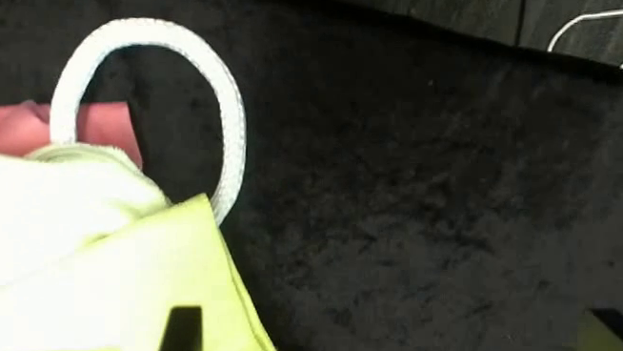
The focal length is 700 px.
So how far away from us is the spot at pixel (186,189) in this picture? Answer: 17.1 inches.
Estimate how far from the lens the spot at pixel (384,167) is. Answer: 17.6 inches.
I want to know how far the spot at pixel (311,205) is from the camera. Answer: 17.7 inches.
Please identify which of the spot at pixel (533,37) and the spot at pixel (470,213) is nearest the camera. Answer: The spot at pixel (470,213).
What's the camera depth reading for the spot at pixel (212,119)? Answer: 16.7 inches.
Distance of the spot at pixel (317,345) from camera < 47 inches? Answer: Yes.
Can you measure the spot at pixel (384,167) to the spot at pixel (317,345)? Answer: 5.3 inches.
